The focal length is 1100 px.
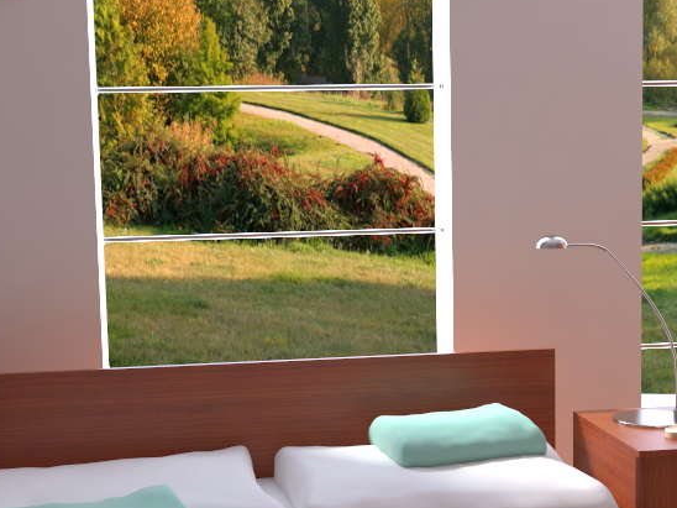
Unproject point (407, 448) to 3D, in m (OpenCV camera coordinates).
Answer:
(0.14, 0.39, 2.20)

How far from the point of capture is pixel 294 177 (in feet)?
15.9

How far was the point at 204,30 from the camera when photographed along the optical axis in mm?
4736

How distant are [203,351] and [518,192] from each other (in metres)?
2.34

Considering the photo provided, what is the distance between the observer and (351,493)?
6.71 feet

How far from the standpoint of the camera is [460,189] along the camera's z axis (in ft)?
9.21

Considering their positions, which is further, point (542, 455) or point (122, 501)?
point (542, 455)

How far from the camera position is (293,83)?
4814mm

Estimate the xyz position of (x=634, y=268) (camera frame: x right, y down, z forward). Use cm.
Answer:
(78, 4, 289)

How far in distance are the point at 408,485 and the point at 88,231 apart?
3.56 ft

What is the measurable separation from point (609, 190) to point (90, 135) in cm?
133

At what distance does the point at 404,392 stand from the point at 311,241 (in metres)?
2.35

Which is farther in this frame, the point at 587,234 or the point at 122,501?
the point at 587,234

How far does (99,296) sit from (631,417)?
4.26 ft

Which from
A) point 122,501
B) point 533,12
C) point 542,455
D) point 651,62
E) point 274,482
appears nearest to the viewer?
point 122,501

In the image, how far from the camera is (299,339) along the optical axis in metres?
4.90

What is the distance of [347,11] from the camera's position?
190 inches

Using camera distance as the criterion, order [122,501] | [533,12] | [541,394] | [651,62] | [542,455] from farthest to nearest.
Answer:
1. [651,62]
2. [533,12]
3. [541,394]
4. [542,455]
5. [122,501]

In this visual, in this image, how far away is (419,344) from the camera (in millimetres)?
4947

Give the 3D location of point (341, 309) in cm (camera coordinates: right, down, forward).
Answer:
(1, 25, 491)

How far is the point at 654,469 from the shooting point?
2191 mm

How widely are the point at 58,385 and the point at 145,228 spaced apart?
2.32 metres

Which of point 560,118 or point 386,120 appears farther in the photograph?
point 386,120
